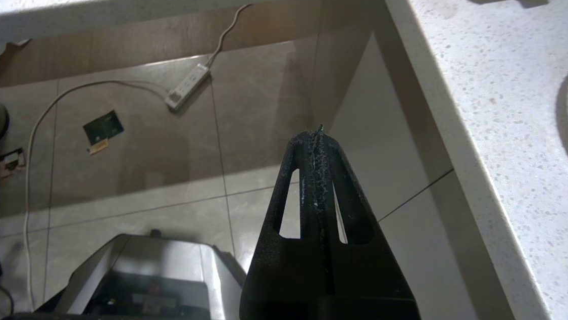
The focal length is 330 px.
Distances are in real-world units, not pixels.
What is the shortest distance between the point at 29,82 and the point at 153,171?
2.197 feet

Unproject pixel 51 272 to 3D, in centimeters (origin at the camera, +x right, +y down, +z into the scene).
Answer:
(-73.7, 35.6, 102.1)

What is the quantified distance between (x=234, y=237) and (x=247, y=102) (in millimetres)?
500

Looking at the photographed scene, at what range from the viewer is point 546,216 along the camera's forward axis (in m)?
0.253

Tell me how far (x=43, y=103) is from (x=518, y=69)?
1.483 meters

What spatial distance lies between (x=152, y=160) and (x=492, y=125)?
1.087 m

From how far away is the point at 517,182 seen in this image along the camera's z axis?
0.263m

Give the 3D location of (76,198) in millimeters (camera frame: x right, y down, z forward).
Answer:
(-708, 133, 1104)

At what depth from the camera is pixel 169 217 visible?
3.566 feet

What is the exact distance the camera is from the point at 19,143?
117.6 centimetres

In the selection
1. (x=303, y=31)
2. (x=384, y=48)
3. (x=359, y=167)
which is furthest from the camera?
(x=303, y=31)

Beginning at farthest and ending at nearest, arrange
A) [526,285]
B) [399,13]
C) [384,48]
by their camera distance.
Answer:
[384,48] > [399,13] > [526,285]

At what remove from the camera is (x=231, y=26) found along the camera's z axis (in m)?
1.359

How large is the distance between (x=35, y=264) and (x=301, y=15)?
1.156 meters

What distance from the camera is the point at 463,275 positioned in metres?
0.366

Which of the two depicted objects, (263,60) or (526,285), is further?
(263,60)

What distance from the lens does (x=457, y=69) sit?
30.0 centimetres

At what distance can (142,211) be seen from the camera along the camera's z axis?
109.2cm

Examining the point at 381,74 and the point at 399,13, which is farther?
the point at 381,74

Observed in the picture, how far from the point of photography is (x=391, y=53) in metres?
0.435

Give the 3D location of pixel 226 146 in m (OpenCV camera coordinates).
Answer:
(-0.205, -0.048, 1.176)

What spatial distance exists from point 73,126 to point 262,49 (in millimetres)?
777

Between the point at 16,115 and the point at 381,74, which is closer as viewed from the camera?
the point at 381,74
